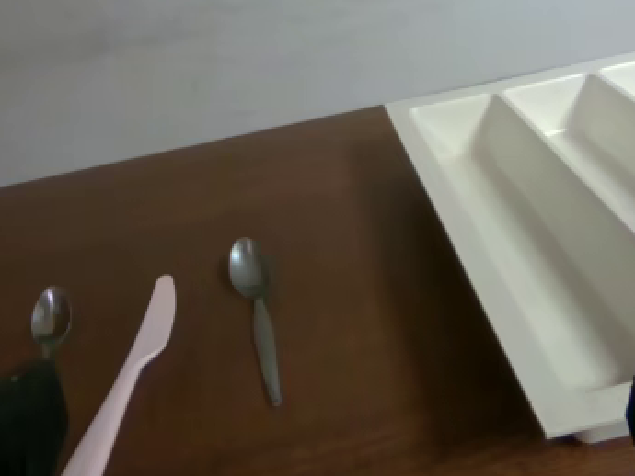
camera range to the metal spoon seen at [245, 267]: 40 centimeters
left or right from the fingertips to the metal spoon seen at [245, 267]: left
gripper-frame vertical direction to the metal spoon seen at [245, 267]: down
